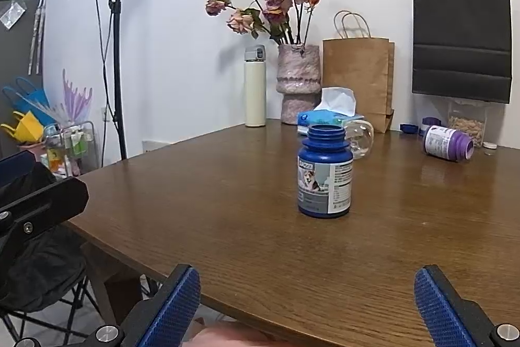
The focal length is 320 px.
Question: Which is the more distant of the blue jar and the purple bottle near (447, 143)?
Answer: purple bottle

Question: How broad is the blue jar, in cm? Number only.
Answer: 5.9

Question: Report the longest visible dimension of the blue jar. Use cm. Number only.
Answer: 10.2

Question: Next, the distance between the blue jar near (325, 157) and the purple bottle near (447, 143). Use cm. Number only.
Answer: 35.4

